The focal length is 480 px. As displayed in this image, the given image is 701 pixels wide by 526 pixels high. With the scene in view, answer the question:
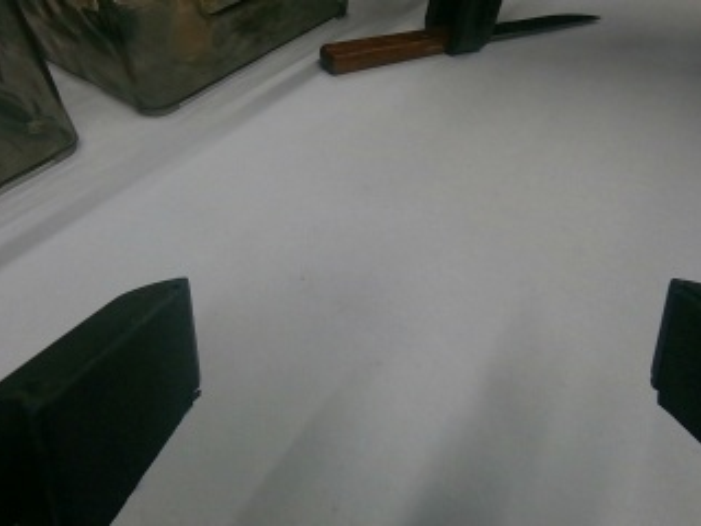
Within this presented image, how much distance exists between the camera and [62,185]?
0.184 meters

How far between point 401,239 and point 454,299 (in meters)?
0.031

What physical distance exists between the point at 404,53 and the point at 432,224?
12.0cm

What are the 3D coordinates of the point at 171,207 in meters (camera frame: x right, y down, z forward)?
(-0.066, -0.021, 0.180)

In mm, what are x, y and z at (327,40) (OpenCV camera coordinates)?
(-12, -124, 266)

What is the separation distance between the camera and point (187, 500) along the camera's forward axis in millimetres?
119

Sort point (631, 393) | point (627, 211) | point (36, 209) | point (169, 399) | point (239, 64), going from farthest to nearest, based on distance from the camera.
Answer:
point (239, 64)
point (627, 211)
point (36, 209)
point (631, 393)
point (169, 399)

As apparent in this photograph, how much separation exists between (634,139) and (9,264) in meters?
0.269

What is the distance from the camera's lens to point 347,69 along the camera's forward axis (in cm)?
24.3

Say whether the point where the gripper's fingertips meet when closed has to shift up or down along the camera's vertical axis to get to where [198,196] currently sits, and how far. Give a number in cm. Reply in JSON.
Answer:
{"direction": "up", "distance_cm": 3.3}

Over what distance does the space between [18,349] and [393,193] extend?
134 mm

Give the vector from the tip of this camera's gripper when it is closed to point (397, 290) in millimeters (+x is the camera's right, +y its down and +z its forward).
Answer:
(-1, 2, 50)

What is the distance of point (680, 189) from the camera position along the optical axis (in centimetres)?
20.7

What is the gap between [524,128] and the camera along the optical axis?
228mm

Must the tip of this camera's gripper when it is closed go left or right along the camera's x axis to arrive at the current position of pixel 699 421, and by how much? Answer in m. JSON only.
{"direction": "right", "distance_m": 0.038}

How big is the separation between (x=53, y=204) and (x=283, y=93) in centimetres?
11.0

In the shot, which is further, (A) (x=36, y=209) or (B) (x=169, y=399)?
(A) (x=36, y=209)

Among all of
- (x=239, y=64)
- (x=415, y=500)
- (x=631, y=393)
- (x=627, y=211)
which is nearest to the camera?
(x=415, y=500)

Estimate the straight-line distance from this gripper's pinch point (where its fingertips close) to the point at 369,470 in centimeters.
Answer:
5.1

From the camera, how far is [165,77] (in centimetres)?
20.5

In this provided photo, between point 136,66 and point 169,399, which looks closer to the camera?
point 169,399

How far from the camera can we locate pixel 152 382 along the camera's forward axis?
0.254 ft

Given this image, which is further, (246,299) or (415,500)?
(246,299)

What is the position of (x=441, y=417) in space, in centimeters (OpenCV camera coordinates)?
(2.6, 4.5, 13.6)

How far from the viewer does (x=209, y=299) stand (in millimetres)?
156

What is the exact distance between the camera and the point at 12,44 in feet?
0.521
